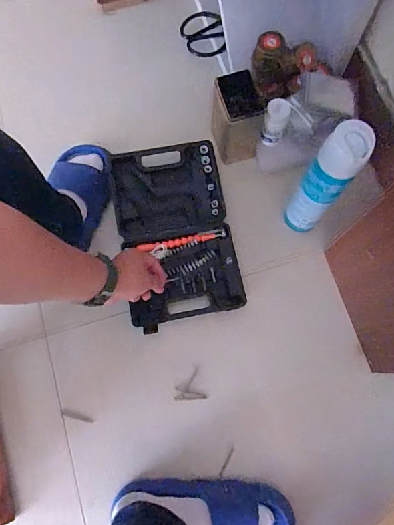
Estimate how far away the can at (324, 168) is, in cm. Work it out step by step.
Endpoints: (368, 124), (286, 224)
Real size ~ 20.7 cm
Apparent size = sqrt((368 - 286)**2 + (224 - 124)**2) = 129 px
Focal length ~ 390 px
Distance = focal length * real size / apparent size = 390 * 20.7 / 129 = 62.6 cm
